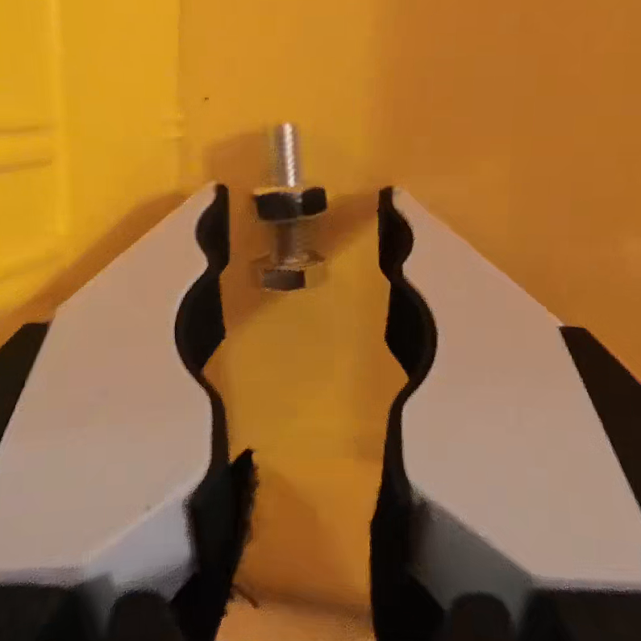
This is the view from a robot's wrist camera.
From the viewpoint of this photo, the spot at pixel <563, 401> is 3.3in away.
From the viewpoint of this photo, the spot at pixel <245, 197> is 6.4in away.
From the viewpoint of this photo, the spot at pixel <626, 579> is 2.6in away.
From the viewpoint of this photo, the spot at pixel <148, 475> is 2.9in away.
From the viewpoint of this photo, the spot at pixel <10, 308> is 4.3in away.
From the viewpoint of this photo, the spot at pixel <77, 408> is 3.2in away.
